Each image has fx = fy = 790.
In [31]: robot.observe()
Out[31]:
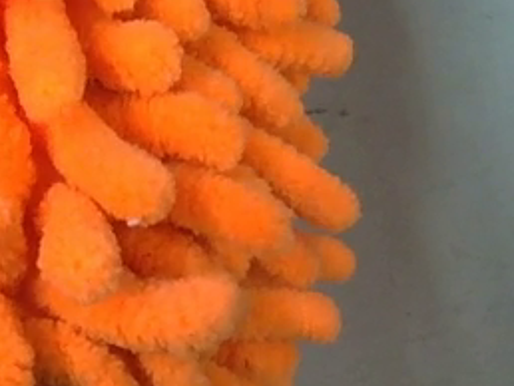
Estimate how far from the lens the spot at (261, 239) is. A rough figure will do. 4 inches
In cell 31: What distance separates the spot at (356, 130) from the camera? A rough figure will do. 11 inches
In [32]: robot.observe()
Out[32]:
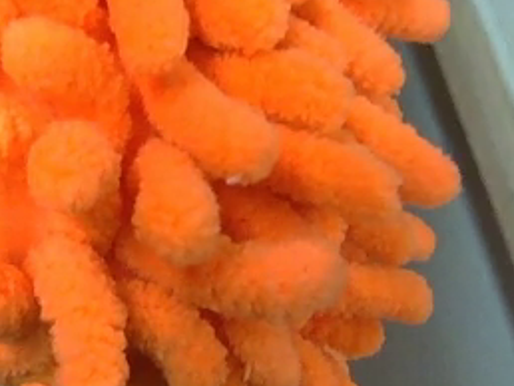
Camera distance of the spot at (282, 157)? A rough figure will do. 3 inches
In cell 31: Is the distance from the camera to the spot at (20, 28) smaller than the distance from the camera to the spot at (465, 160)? Yes
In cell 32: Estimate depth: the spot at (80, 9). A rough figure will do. 3 inches
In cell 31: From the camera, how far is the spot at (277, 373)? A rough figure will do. 4 inches
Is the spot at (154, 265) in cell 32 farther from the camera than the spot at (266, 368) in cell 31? No
